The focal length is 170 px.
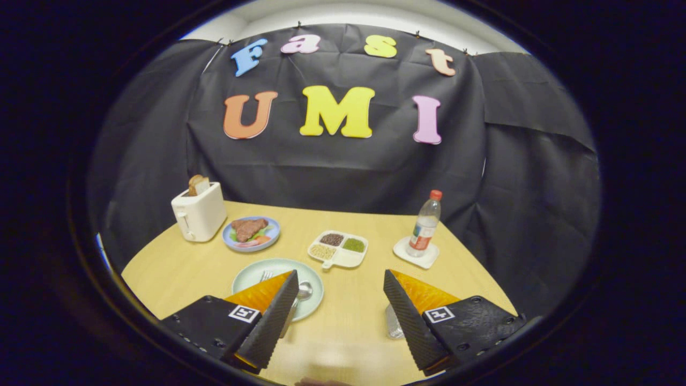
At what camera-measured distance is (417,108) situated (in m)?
0.74

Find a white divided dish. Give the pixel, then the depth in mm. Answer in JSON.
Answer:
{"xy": [338, 249], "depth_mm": 472}

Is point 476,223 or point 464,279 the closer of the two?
point 464,279

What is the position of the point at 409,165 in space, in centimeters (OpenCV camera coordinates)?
(31.7, -18.5, 84.5)

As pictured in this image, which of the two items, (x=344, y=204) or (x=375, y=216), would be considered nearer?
(x=375, y=216)

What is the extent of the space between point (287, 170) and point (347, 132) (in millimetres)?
372

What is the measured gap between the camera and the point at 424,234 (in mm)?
433

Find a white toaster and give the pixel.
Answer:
[199, 213]

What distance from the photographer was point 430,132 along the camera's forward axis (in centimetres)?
77.5

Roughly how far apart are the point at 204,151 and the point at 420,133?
1203 millimetres

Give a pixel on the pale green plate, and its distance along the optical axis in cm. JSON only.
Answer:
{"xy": [252, 273], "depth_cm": 33.0}

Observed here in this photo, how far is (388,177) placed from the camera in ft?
2.84

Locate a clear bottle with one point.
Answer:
(424, 225)

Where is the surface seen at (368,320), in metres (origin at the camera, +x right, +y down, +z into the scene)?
(0.041, 0.277, 0.248)

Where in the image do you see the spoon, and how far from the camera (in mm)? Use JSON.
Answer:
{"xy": [304, 290], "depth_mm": 317}

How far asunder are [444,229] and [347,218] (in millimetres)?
417

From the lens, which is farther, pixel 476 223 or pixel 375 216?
pixel 476 223

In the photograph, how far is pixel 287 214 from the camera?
0.71 meters

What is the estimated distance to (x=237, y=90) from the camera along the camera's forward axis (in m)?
0.61

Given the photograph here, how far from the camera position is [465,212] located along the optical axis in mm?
869

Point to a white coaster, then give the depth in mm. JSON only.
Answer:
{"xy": [417, 253], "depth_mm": 451}

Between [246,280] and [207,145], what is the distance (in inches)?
34.74

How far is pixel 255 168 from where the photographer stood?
31.66 inches
